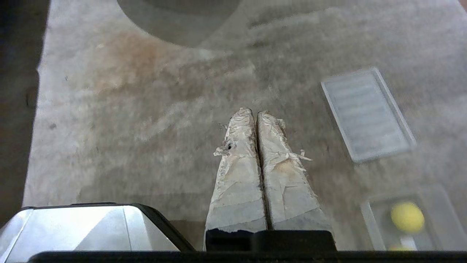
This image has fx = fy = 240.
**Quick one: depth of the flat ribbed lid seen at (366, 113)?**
It's roughly 27.1 in from the lens.

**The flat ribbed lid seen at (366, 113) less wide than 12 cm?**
No

